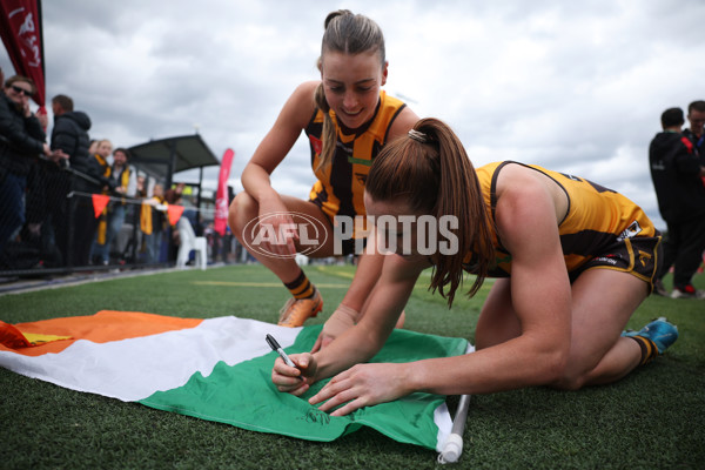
Prompt: Compare the shoe on ground near (658,334) with the person in black jacket near (75,181): which one is closer to the camera? Reply in plain English.
Response: The shoe on ground sits closer.

Prompt: Length of the straight line joining the person in black jacket near (75,181) and the shoe on ground near (658,334)? Reply in plain English.
Response: Estimated: 4.25 m.

Prompt: Depth check: is point (531,376) in front of point (631,223) from the camera's point of view?
Response: Yes.

Prompt: Please compute the straight-line distance between point (531,376) and point (631,223). Reply in plain English.
Response: That's roughly 0.83 m.

Prompt: Need depth of point (675,182) from the camera. Reply in plain English.
Response: 3.98 m from the camera.

Prompt: Point (424,243) is how far from the camera? Reply in plain English.
Response: I'd say 1.27 m.

